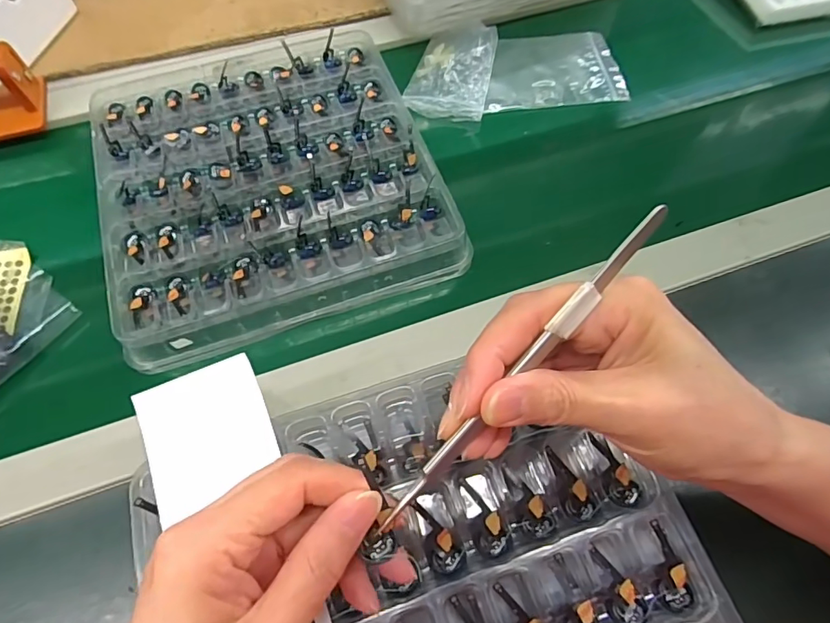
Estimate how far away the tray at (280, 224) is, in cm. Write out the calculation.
Edges: (109, 323), (464, 221)
Real size parallel to the image plane ≈ 30.3 cm
Apparent size = sqrt((464 - 109)^2 + (323 - 221)^2) = 369 px
Focal length ≈ 500 px
Distance from the camera = focal length * real size / apparent size = 500 * 30.3 / 369 = 41.1 cm
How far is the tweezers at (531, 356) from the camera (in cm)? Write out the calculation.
Edges: (667, 206), (377, 534)
Real size parallel to the image plane ≈ 15.7 cm
Apparent size = sqrt((667 - 377)^2 + (534 - 206)^2) = 438 px
Distance from the camera = focal length * real size / apparent size = 500 * 15.7 / 438 = 17.9 cm
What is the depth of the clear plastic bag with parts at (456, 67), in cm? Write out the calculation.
Edges: (477, 25), (477, 122)
Real size parallel to the image plane ≈ 9.4 cm
Apparent size = 122 - 25 = 97 px
Distance from the camera = focal length * real size / apparent size = 500 * 9.4 / 97 = 48.5 cm
